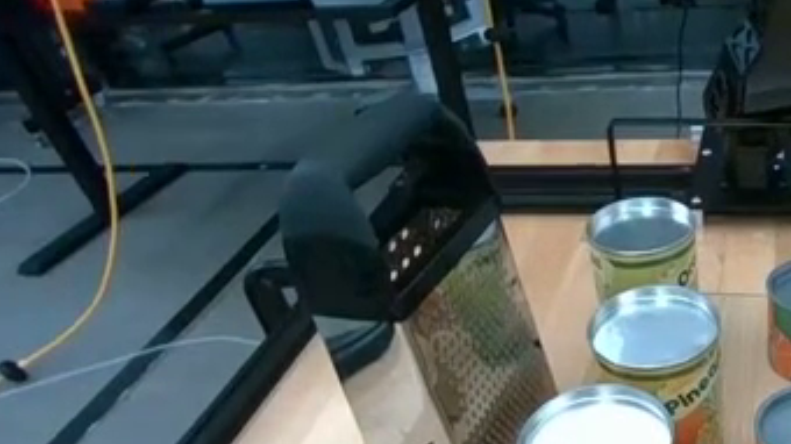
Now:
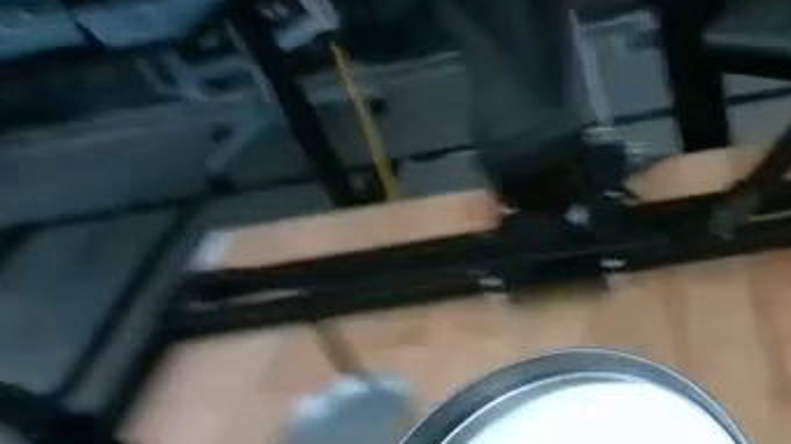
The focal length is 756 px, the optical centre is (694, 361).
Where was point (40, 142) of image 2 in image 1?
[203, 98]
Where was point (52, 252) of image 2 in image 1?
[199, 190]
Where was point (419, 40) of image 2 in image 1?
[556, 61]
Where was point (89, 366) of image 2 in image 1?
[218, 291]
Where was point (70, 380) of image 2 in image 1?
[200, 300]
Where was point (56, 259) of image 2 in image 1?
[202, 197]
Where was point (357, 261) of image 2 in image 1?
[571, 173]
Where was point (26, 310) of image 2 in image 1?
[170, 235]
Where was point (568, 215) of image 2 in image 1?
[772, 156]
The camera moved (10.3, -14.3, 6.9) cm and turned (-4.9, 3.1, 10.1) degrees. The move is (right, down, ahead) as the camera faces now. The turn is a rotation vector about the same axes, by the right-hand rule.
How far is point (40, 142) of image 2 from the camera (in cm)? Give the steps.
In image 1: (203, 98)
Lens distortion: too large to triangulate
Depth ≈ 313.5 cm
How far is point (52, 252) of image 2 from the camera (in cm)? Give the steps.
In image 1: (199, 190)
Lens distortion: too large to triangulate
Depth ≈ 248.4 cm
